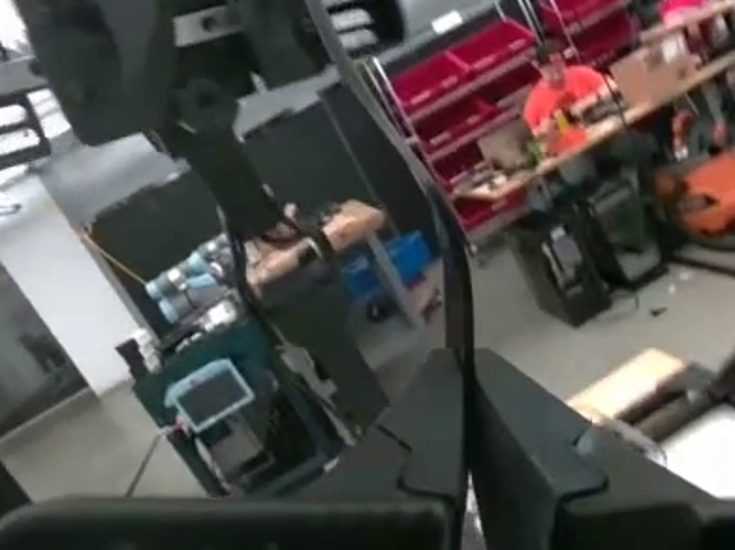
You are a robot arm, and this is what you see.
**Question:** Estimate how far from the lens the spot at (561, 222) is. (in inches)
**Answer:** approximately 114.3 inches

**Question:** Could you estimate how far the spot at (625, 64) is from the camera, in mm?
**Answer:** approximately 3077 millimetres

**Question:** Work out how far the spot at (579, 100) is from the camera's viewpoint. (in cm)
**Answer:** approximately 324.3 centimetres

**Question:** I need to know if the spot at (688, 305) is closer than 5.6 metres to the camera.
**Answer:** yes

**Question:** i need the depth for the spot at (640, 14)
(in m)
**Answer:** approximately 4.194 metres

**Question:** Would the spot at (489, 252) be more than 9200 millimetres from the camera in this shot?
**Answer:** no

